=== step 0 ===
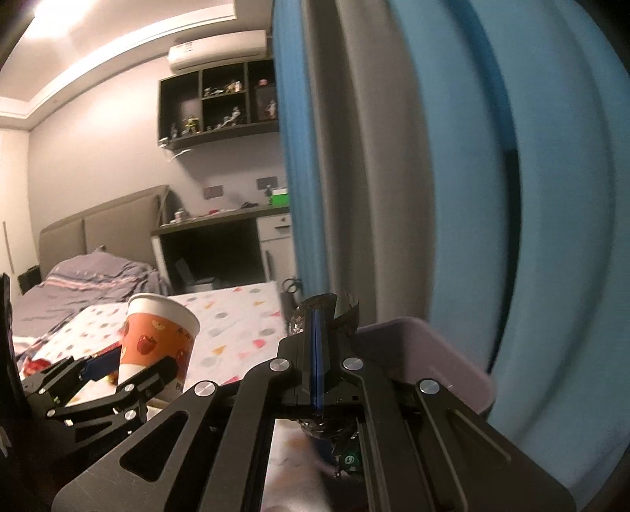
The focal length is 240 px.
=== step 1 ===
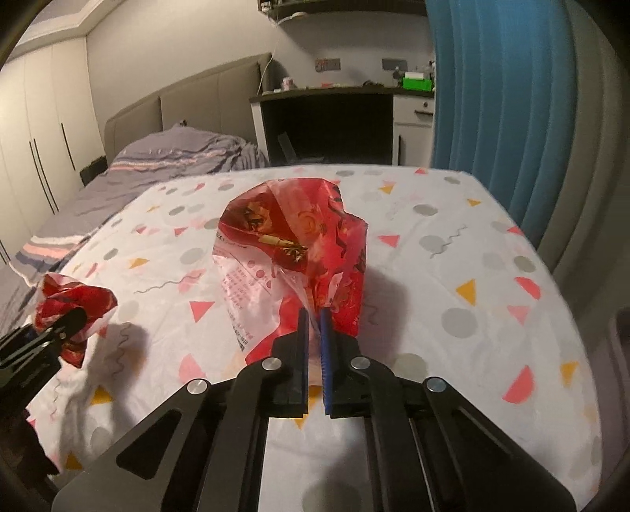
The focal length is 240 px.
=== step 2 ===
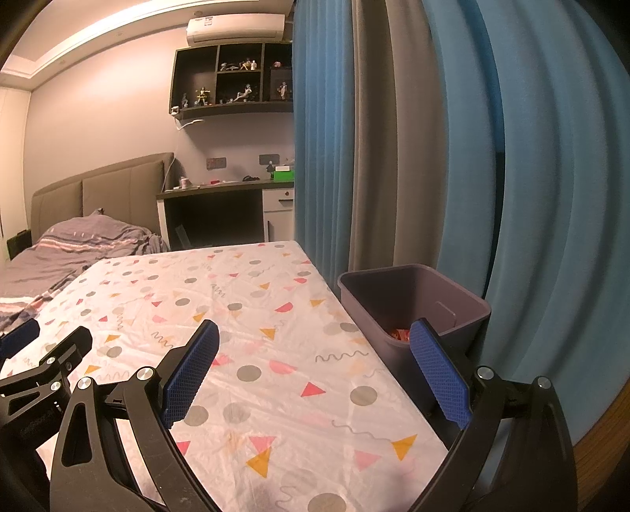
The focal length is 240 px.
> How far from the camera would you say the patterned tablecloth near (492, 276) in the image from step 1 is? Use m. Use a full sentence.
The range from the camera to the patterned tablecloth near (492, 276) in the image from step 1 is 0.20 m.
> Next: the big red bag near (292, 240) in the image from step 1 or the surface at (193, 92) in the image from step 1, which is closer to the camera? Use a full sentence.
Comparing the big red bag near (292, 240) in the image from step 1 and the surface at (193, 92) in the image from step 1, the smaller distance from the camera belongs to the big red bag near (292, 240) in the image from step 1.
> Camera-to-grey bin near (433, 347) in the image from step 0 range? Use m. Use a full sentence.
The grey bin near (433, 347) in the image from step 0 lies at roughly 0.34 m from the camera.
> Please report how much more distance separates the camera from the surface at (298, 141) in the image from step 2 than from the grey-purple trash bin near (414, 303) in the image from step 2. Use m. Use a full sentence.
Seen from the camera, the surface at (298, 141) in the image from step 2 lies further off than the grey-purple trash bin near (414, 303) in the image from step 2 by about 0.77 m.
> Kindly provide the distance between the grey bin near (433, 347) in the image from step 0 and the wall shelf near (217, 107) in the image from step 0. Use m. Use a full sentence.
Taking depth into account, the grey bin near (433, 347) in the image from step 0 and the wall shelf near (217, 107) in the image from step 0 are 2.02 m apart.
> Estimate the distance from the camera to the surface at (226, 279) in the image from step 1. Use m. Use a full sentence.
The distance between the lens and the surface at (226, 279) in the image from step 1 is 0.15 m.
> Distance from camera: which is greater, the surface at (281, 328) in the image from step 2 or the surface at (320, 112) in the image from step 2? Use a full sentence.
Of the surface at (281, 328) in the image from step 2 and the surface at (320, 112) in the image from step 2, the camera is farther from the surface at (320, 112) in the image from step 2.
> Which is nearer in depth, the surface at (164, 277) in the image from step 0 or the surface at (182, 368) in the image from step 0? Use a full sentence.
Weighing the surface at (164, 277) in the image from step 0 against the surface at (182, 368) in the image from step 0 for camera distance, the nearer is the surface at (182, 368) in the image from step 0.
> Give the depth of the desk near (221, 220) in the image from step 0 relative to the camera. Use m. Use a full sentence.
Seen from the camera, the desk near (221, 220) in the image from step 0 lies at a depth of 1.42 m.
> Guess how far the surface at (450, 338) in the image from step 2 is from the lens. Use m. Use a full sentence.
Measured from the camera, the surface at (450, 338) in the image from step 2 is 0.30 m away.
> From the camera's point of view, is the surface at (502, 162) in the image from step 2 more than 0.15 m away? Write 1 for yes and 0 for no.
1
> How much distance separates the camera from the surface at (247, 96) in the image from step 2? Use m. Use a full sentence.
The surface at (247, 96) in the image from step 2 sits 1.58 m from the camera.
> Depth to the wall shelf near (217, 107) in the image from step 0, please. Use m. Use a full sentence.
The camera is separated from the wall shelf near (217, 107) in the image from step 0 by 1.54 m.
